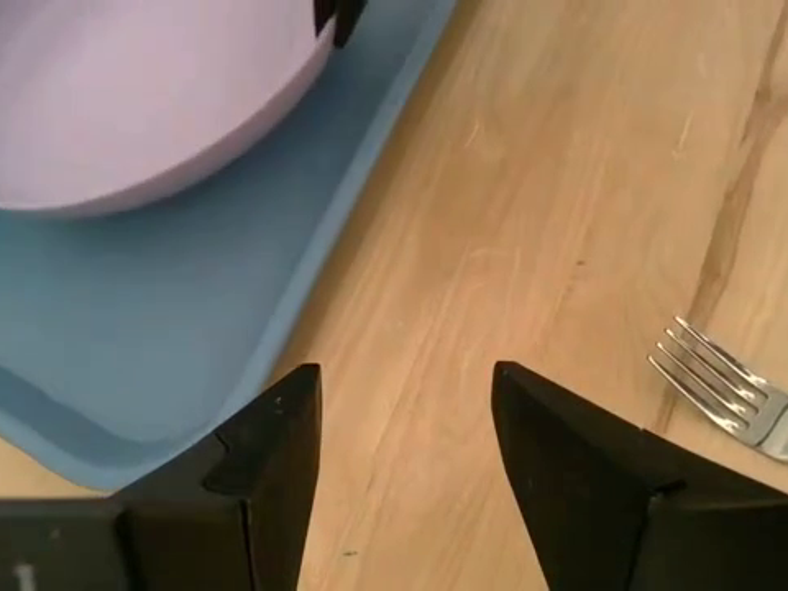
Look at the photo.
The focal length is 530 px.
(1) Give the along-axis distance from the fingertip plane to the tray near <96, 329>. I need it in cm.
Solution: Roughly 16 cm.
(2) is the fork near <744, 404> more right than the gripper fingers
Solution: Yes.
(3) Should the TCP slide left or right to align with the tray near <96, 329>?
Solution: Left, I think.
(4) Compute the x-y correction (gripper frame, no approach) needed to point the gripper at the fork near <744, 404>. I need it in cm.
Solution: The gripper should go 14 cm right and 5 cm down.
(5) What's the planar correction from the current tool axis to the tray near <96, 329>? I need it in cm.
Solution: The alignment correction needed for the tray near <96, 329> in the gripper's frame is 15 cm left and 5 cm down.
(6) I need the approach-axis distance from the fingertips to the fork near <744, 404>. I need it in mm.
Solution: Roughly 77 mm ahead of the tips.
